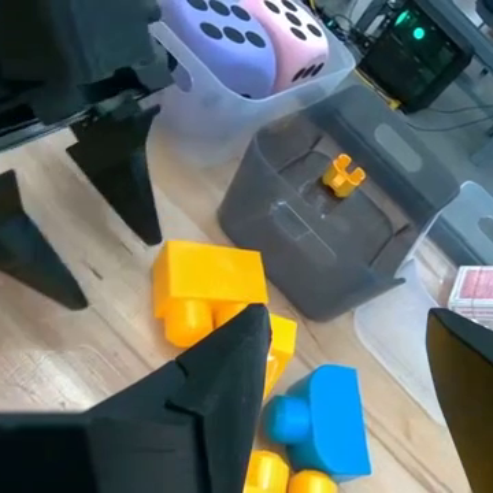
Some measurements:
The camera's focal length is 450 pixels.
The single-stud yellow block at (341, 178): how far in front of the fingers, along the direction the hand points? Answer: Looks like 12.7 inches.
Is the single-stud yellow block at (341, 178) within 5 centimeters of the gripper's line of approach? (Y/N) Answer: Y.
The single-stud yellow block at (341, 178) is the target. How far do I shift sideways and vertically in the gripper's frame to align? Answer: You'd move 0.8 inches to the right and 1.2 inches down.
